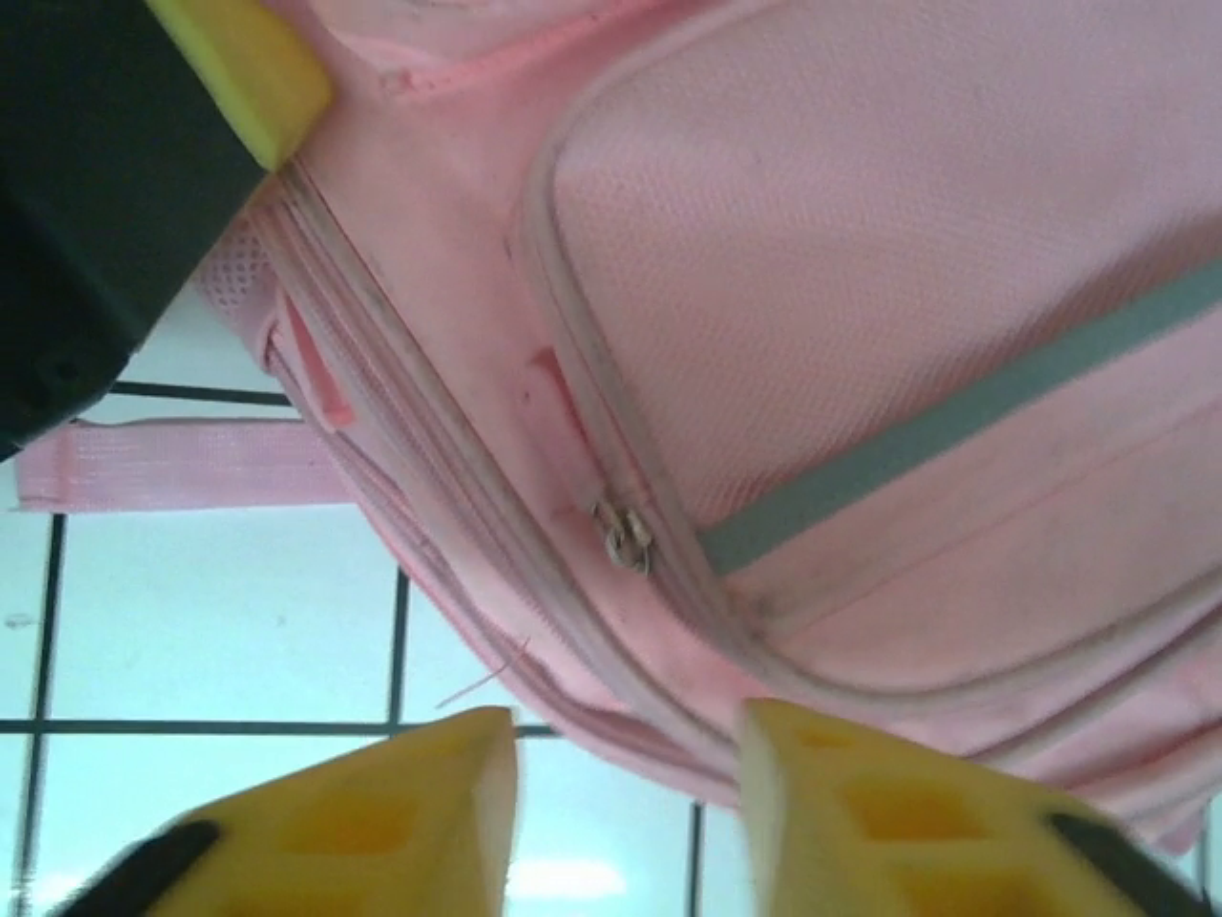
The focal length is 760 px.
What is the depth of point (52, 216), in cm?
10.4
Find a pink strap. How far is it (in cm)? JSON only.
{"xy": [142, 467], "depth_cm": 22.3}
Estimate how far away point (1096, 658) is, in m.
0.16
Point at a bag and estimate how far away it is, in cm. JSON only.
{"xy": [749, 348], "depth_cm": 14.5}
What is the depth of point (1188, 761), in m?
0.19
